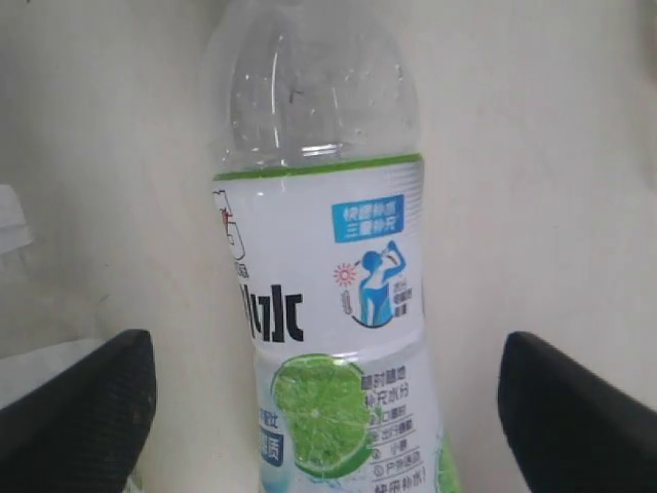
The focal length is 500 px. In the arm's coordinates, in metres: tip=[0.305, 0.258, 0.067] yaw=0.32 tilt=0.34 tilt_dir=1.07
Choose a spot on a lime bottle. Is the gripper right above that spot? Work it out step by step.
Lime bottle: pixel (324, 289)
Where the gripper would land: (312, 340)
Gap right in the picture ≈ 0.003 m
Gap up in the picture ≈ 0.015 m
Picture right, in the arm's axes = (cos(yaw), sin(yaw)) = (cos(0.32), sin(0.32)) = (0.949, 0.315)
Picture up, in the arm's axes = (-sin(yaw), cos(yaw)) = (-0.315, 0.949)
Move = gap right × picture right + gap up × picture up = 0.003 × (0.949, 0.315) + 0.015 × (-0.315, 0.949) = (-0.002, 0.015) m
Goal = tip + move = (0.305, 0.258) + (-0.002, 0.015) = (0.303, 0.273) m
Distance to move = √((-0.002)² + 0.015²) = 0.015 m
Lined up (within 0.02 m)? 0.015 < 0.02, so yes
